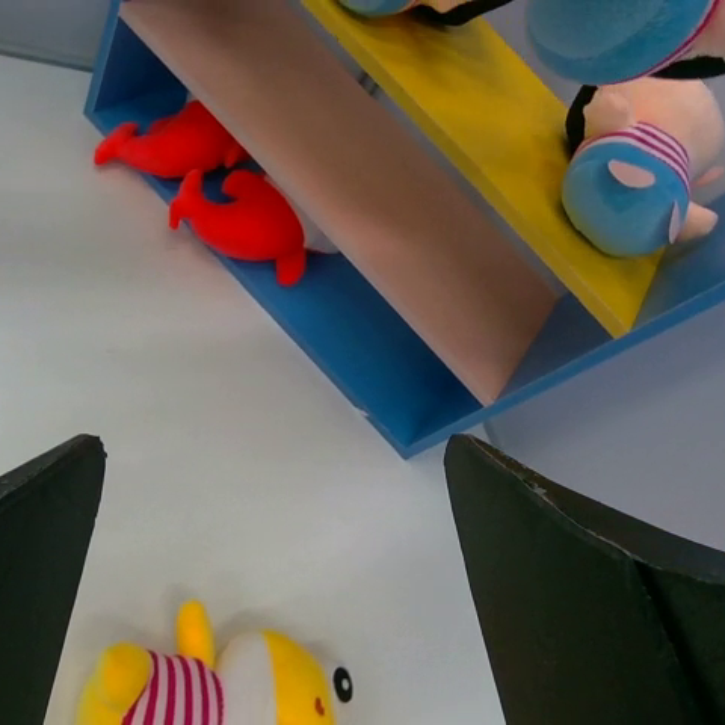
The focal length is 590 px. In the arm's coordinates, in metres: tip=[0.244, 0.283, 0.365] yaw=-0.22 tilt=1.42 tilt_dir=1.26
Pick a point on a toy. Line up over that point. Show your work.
Toy: at (266, 680)
Going straight down, the gripper lands at: (43, 612)
Error right in the picture ≈ 0.139 m
Error up in the picture ≈ -0.043 m
Picture right, in the arm's axes = (cos(yaw), sin(yaw)) = (cos(-0.22), sin(-0.22)) = (0.976, -0.218)
Picture up, in the arm's axes = (-sin(yaw), cos(yaw)) = (0.218, 0.976)
Move = error right × picture right + error up × picture up = 0.139 × (0.976, -0.218) + (-0.043) × (0.218, 0.976) = (0.126, -0.072) m
Target = tip + move = (0.244, 0.283) + (0.126, -0.072) = (0.370, 0.211) m
Length of the move = √(0.126² + (-0.072)²) = 0.145 m
Lined up before the move (within 0.02 m)? 0.145 ≥ 0.02, so no
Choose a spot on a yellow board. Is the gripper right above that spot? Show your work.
Yellow board: at (472, 94)
Going straight down, the gripper lands at: (43, 612)
Error right in the picture ≈ 0.204 m
Error up in the picture ≈ 0.357 m
Picture right, in the arm's axes = (cos(yaw), sin(yaw)) = (cos(-0.22), sin(-0.22)) = (0.976, -0.218)
Picture up, in the arm's axes = (-sin(yaw), cos(yaw)) = (0.218, 0.976)
Move = error right × picture right + error up × picture up = 0.204 × (0.976, -0.218) + 0.357 × (0.218, 0.976) = (0.277, 0.304) m
Target = tip + move = (0.244, 0.283) + (0.277, 0.304) = (0.521, 0.587) m
Length of the move = √(0.277² + 0.304²) = 0.411 m
Lined up (within 0.02 m)? 0.411 ≥ 0.02, so no
